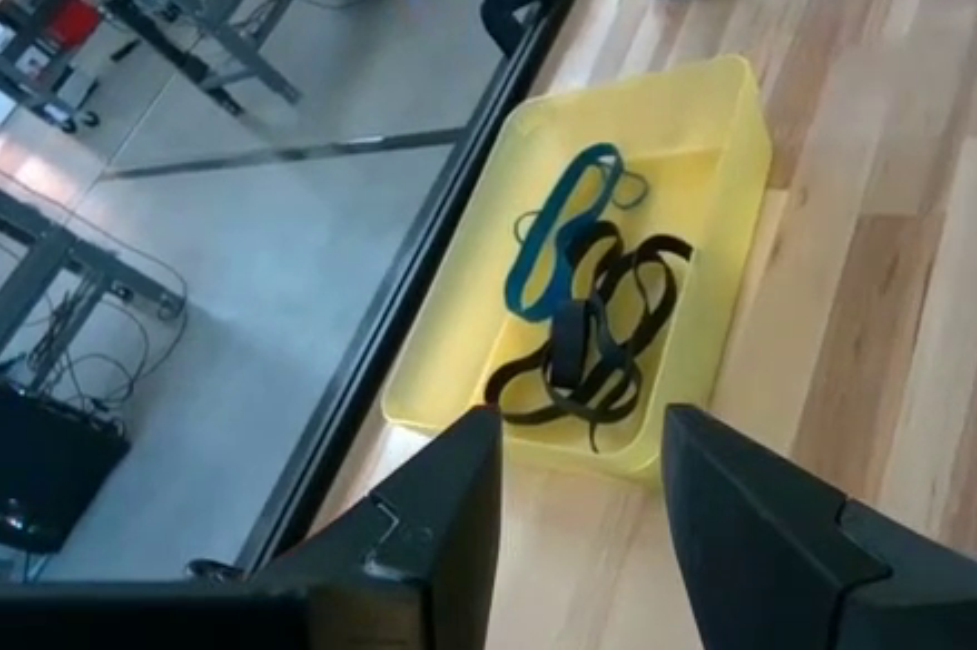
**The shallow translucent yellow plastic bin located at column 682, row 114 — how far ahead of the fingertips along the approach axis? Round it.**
approx. 40 cm

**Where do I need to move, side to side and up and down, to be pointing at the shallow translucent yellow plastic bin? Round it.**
right: 9 cm / up: 2 cm

